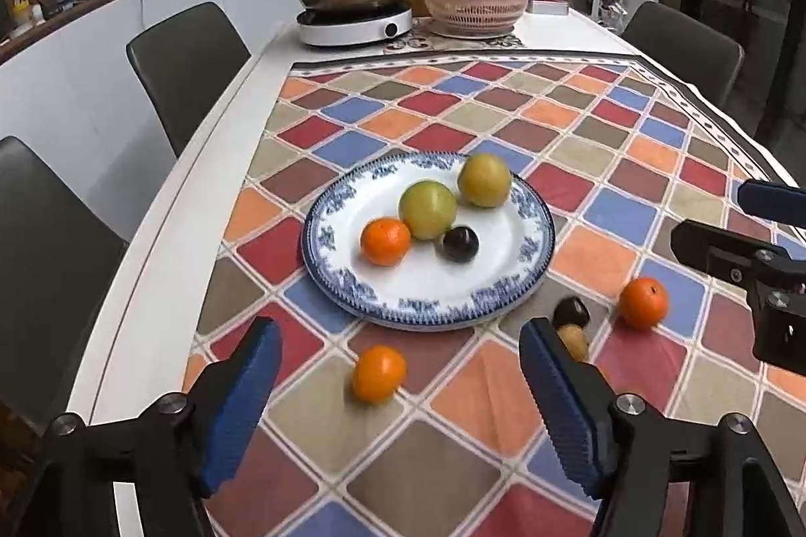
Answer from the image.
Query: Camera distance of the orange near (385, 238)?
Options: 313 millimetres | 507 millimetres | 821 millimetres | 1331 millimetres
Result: 313 millimetres
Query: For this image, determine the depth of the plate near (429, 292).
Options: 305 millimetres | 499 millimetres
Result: 305 millimetres
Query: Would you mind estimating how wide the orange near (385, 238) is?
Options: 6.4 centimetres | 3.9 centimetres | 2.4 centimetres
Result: 3.9 centimetres
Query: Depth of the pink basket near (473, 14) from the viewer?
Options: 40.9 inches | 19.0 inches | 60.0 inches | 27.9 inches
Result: 27.9 inches
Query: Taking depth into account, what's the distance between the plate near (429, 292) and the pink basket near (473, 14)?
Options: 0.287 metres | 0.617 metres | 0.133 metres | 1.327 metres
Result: 0.617 metres
